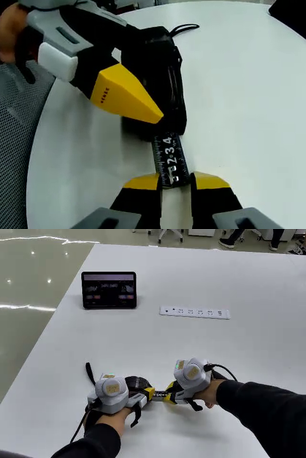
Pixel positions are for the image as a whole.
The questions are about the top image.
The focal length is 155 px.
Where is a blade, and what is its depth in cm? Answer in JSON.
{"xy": [170, 156], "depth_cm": 12.1}
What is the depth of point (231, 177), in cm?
11.7
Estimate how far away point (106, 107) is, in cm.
9.6
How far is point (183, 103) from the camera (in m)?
0.134
